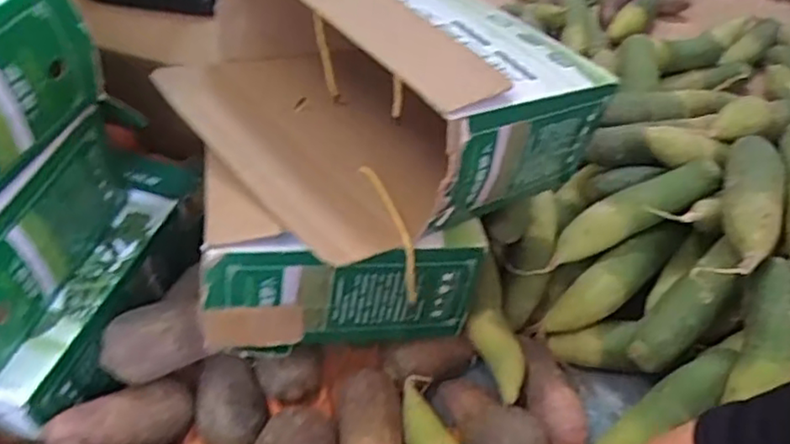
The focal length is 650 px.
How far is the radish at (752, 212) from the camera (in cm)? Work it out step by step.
Opposite edges: (757, 135), (747, 274)
Actual span: about 14.7 cm
Span in pixels = sqrt((757 - 747)^2 + (274 - 135)^2) = 139 px
Distance from the camera = focal length * actual span / span in pixels = 650 * 14.7 / 139 = 68.7 cm
